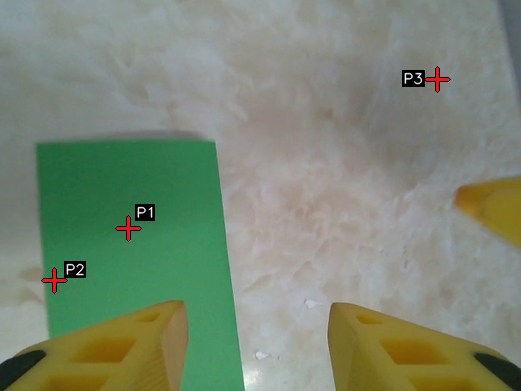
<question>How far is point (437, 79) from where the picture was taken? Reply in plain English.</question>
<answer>Point (437, 79) lies at roughly 38.0 centimetres from the camera.</answer>
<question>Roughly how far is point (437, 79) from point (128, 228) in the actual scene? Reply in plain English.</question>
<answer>The estimated distance from point (128, 228) to point (437, 79) is 36.8 centimetres.</answer>
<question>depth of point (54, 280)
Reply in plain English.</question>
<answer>The distance from the camera to point (54, 280) is 16.6 centimetres.</answer>
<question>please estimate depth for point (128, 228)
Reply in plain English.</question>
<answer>The estimated depth of point (128, 228) from the camera is 18.8 centimetres.</answer>
